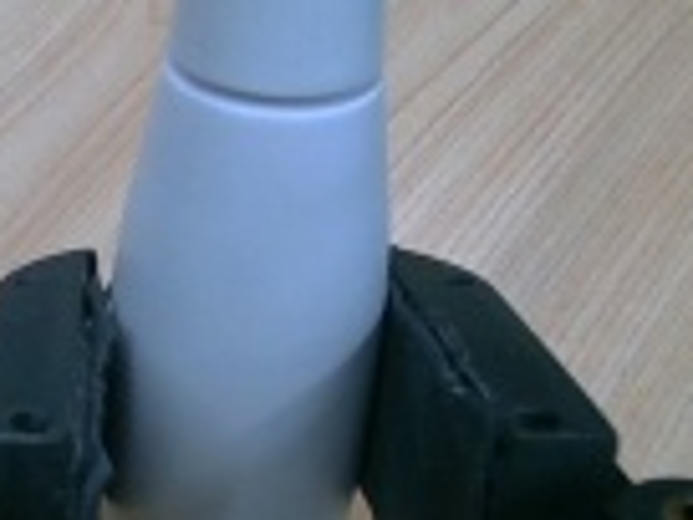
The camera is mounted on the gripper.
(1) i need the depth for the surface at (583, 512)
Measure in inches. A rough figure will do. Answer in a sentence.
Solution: Measured from the camera, the surface at (583, 512) is 3 inches away.
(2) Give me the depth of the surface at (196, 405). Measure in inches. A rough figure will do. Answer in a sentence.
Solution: The z-distance from the camera to the surface at (196, 405) is 4 inches.
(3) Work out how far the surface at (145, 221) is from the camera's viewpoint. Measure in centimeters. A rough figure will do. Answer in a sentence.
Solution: Along the camera's viewing axis, the surface at (145, 221) is 9 centimeters out.
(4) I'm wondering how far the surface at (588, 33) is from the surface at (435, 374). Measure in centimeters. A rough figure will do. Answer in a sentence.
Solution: A straight line from the surface at (435, 374) to the surface at (588, 33) would be 22 centimeters long.
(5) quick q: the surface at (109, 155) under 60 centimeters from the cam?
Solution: Yes.
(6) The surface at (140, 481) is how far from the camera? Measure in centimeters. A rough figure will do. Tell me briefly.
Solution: The surface at (140, 481) sits 10 centimeters from the camera.
